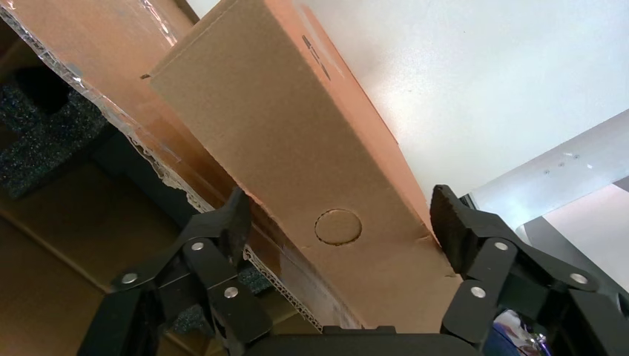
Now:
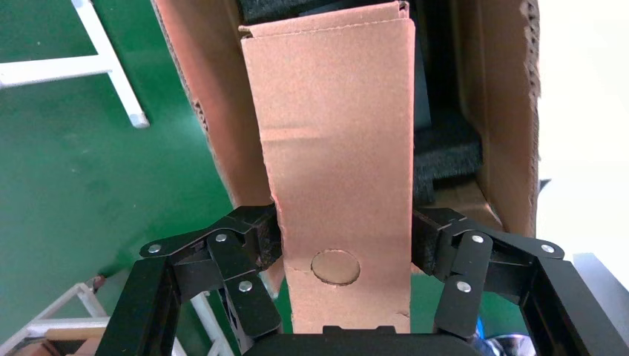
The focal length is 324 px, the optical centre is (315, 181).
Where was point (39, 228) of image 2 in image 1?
out of view
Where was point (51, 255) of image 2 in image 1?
out of view
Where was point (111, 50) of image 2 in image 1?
out of view
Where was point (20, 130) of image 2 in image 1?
out of view
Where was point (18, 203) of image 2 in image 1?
out of view
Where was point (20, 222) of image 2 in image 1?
out of view
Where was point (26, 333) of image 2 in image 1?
out of view
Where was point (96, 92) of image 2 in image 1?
out of view
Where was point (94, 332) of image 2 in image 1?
out of view
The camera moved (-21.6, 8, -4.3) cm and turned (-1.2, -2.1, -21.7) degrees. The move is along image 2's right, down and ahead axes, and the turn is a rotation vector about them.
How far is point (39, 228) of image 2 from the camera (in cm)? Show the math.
In image 1: out of view, so can't triangulate
Depth by eye ≈ 137.4 cm
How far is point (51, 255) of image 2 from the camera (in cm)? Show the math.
In image 1: out of view, so can't triangulate
Depth by eye ≈ 145.5 cm
